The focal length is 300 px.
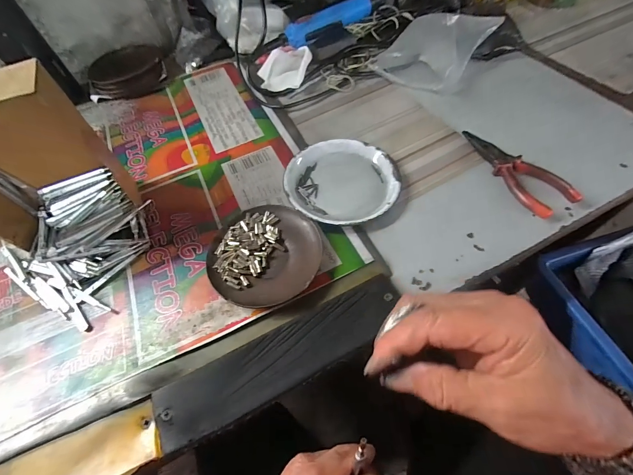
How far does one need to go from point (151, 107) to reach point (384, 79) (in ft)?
1.22

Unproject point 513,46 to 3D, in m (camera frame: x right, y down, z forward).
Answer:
(0.317, -0.308, 0.489)

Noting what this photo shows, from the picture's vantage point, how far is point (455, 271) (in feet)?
0.99

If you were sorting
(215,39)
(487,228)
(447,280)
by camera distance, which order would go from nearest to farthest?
(447,280) → (487,228) → (215,39)

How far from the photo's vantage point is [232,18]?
49.1 centimetres

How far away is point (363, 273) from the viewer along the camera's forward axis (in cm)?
30.2

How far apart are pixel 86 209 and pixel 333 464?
1.175ft

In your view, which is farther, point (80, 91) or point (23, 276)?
point (80, 91)

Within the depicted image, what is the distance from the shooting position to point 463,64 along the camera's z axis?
1.508ft

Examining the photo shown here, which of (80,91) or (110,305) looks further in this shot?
(80,91)

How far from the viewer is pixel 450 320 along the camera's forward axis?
0.493 ft

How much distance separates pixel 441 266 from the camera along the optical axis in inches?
12.06

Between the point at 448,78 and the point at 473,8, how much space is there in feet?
0.68

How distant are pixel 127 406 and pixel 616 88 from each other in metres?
0.73

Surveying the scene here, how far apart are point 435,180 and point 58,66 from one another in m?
0.59

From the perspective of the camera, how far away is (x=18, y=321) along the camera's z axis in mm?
307

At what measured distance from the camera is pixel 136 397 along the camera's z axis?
0.26 m

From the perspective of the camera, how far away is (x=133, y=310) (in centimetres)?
30.3

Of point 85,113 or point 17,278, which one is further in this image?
point 85,113

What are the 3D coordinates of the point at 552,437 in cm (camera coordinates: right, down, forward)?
(10.9, 9.3, 14.1)

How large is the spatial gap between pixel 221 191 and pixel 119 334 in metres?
0.19

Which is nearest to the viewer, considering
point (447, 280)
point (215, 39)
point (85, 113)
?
point (447, 280)

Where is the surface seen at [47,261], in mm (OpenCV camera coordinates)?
(-279, 25, 315)
